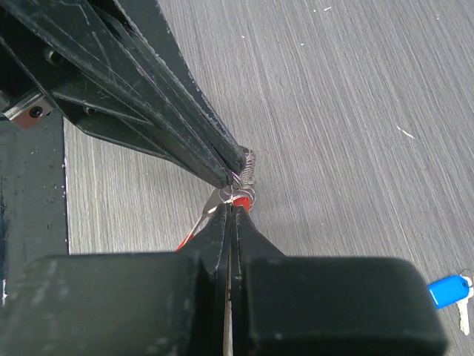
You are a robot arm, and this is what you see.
If this photo were printed mirror-reversed across a two-page spread, which page would the blue-headed key at pixel x=452, y=289 be on, right or left?
Answer: left
After mirroring the image top-to-bottom, is the blue-headed key at pixel x=452, y=289 on the left or right side?
Answer: right
